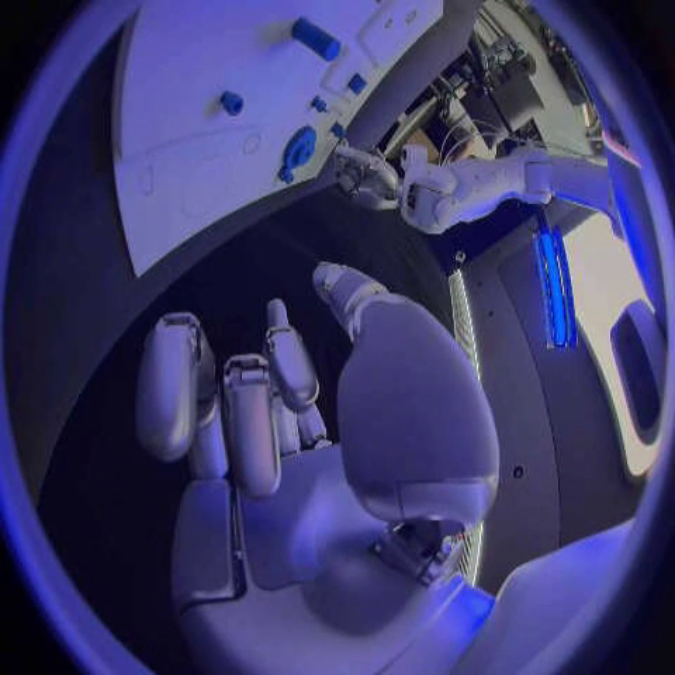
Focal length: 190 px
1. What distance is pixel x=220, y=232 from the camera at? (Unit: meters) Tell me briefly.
Roughly 0.24 m from the viewpoint.
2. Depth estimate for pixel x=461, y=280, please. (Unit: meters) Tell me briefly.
About 2.51 m.
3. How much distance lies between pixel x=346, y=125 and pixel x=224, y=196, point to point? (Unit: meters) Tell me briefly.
Best guess: 0.28 m.
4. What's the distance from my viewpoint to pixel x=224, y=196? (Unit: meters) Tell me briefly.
It's roughly 0.18 m from the lens.
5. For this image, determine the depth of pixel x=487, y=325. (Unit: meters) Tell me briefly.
That's 1.81 m.
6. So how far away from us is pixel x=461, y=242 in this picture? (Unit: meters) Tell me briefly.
It's roughly 2.46 m from the lens.
